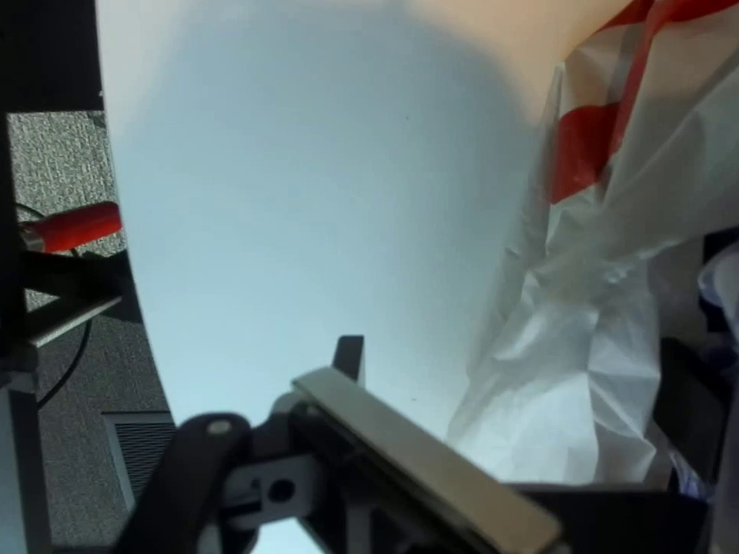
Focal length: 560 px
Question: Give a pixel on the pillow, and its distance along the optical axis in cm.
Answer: No pillow in view, so I can't say.

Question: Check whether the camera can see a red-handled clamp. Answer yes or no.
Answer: yes

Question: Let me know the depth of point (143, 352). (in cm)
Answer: 114.1 centimeters.

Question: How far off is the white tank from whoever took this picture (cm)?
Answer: I can't find the white tank in this picture.

